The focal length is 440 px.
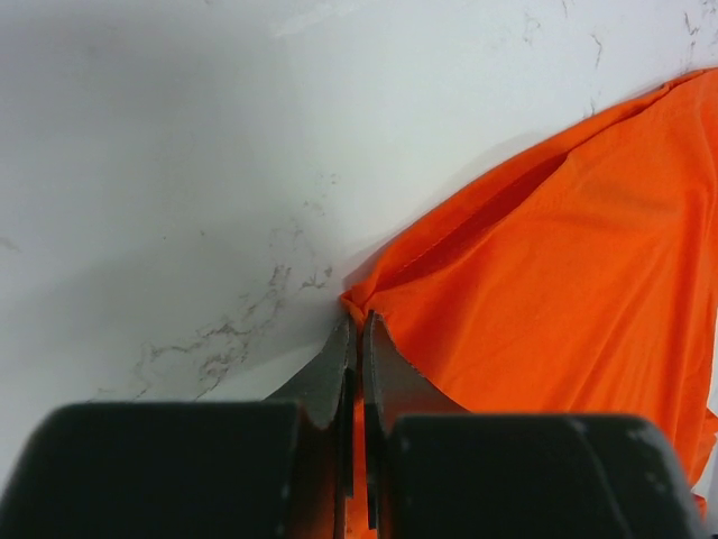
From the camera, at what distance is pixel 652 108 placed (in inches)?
9.52

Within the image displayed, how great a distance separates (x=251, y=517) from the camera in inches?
1.15

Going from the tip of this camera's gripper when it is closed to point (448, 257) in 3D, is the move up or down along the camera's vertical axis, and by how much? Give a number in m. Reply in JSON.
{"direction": "up", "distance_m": 0.024}

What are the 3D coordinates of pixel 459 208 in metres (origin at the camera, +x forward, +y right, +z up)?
(0.172, 0.037, 0.025)

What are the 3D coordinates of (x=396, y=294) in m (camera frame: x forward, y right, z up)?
(0.159, 0.011, -0.008)

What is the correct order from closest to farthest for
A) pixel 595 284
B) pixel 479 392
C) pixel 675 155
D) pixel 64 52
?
pixel 64 52, pixel 479 392, pixel 595 284, pixel 675 155

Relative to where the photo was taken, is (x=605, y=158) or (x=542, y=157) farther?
(x=605, y=158)

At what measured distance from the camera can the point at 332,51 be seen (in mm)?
126

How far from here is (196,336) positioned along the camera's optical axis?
0.400 feet

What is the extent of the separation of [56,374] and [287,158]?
8.0cm

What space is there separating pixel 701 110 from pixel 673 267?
110mm

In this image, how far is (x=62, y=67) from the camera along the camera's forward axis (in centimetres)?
9.1

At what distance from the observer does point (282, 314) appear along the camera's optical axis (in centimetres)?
13.7

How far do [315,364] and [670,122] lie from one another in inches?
10.83

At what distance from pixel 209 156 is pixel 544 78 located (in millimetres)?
148

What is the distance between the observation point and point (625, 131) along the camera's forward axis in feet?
0.761

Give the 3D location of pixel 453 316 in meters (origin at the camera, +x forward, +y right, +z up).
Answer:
(0.180, 0.036, -0.018)

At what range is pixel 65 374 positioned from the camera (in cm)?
10.5

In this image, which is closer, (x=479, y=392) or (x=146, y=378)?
(x=146, y=378)

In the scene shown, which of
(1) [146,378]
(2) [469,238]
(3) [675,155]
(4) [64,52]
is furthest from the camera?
(3) [675,155]

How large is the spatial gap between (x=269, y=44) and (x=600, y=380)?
10.85 inches

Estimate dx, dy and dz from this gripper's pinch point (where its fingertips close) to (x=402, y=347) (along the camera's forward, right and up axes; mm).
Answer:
(22, 16, -11)

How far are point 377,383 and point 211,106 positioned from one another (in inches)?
3.11

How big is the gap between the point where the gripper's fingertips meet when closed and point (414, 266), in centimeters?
3.3

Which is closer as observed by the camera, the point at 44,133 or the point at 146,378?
the point at 44,133

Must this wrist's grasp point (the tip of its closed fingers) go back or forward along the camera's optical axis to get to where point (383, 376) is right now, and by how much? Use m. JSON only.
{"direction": "back", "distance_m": 0.057}

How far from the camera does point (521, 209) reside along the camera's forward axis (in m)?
0.192
